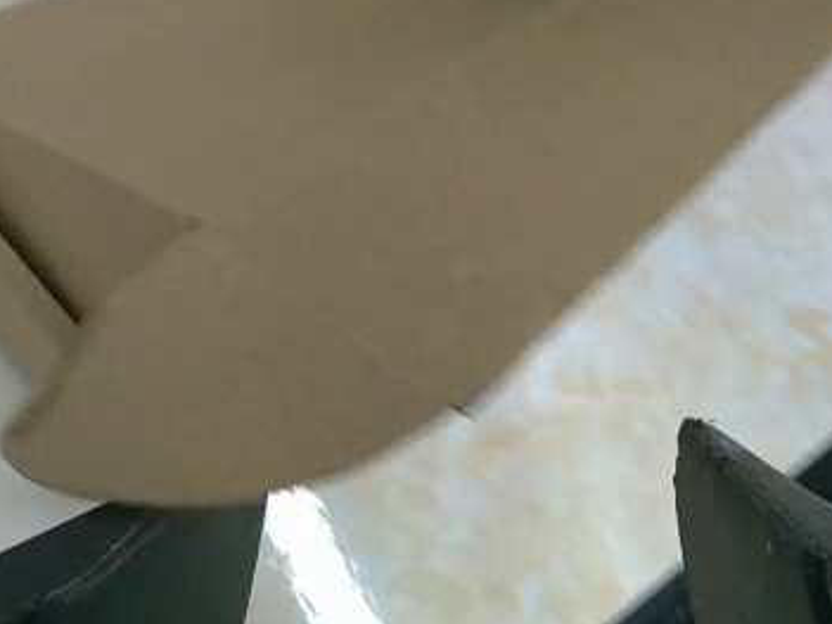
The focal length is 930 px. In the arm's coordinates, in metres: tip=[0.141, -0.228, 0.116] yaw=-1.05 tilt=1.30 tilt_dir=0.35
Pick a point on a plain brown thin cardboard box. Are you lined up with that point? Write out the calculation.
Plain brown thin cardboard box: pixel (271, 183)
Where the gripper would land if lowered straight down: (255, 540)
Offset right in the picture ≈ -0.038 m
Offset up in the picture ≈ 0.034 m
Picture right, in the arm's axes = (cos(yaw), sin(yaw)) = (cos(-1.05), sin(-1.05)) = (0.498, -0.867)
Picture up, in the arm's axes = (-sin(yaw), cos(yaw)) = (0.867, 0.498)
Move = offset right * picture right + offset up * picture up = -0.038 * (0.498, -0.867) + 0.034 * (0.867, 0.498) = (0.011, 0.050) m
Goal = tip + move = (0.141, -0.228) + (0.011, 0.050) = (0.152, -0.178) m
Length of the move = sqrt(0.011^2 + 0.050^2) = 0.051 m
Lined up (within 0.02 m)? 0.051 >= 0.02, so no
